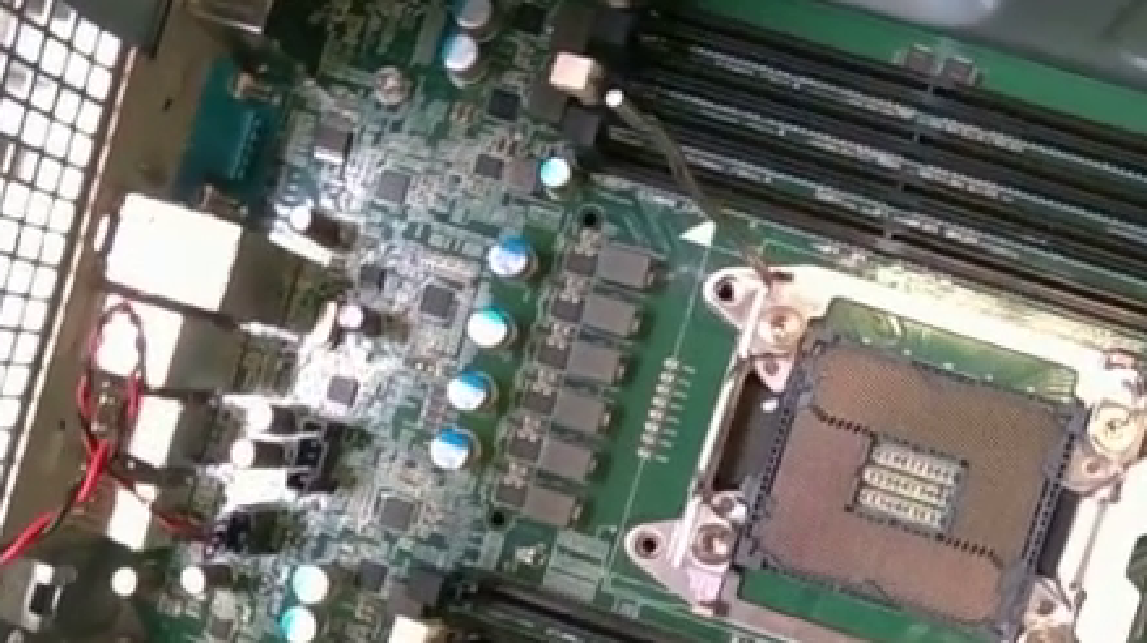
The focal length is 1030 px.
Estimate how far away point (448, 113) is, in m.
0.221
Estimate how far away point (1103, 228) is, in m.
0.208
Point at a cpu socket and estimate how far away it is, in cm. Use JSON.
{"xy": [915, 513], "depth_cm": 21.3}
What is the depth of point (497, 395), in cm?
22.0
